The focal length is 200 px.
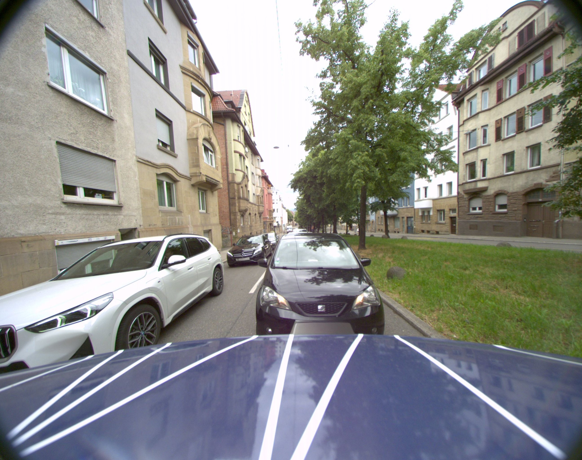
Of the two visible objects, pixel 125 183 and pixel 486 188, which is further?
pixel 486 188

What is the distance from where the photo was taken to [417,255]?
879cm

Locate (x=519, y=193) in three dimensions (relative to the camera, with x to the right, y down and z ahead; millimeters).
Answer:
(18612, -3184, 16710)

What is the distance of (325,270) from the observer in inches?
159

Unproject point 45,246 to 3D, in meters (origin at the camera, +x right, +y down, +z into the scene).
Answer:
(-6.43, 0.36, 5.32)

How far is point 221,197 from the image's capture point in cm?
2230

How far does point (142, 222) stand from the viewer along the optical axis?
347 inches

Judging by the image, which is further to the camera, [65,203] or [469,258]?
[469,258]

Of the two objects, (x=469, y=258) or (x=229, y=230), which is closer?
(x=469, y=258)

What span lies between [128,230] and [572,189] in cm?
1373

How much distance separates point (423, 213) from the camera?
2987 centimetres

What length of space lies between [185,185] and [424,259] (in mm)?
13075

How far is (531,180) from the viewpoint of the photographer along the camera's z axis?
15856 mm

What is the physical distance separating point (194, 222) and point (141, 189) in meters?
4.58

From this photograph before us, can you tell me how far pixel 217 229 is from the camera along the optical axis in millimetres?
16815

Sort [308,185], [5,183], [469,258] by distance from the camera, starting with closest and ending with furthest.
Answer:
[5,183] → [469,258] → [308,185]

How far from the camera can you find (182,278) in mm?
3685

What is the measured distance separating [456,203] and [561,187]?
2207cm

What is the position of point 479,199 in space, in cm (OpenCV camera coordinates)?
(1897, -331, 2075)

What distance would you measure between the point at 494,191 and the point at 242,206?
81.3 feet

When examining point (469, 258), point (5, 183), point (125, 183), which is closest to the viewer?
point (5, 183)

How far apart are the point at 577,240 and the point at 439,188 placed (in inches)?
566

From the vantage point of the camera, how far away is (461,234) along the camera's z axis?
2285cm
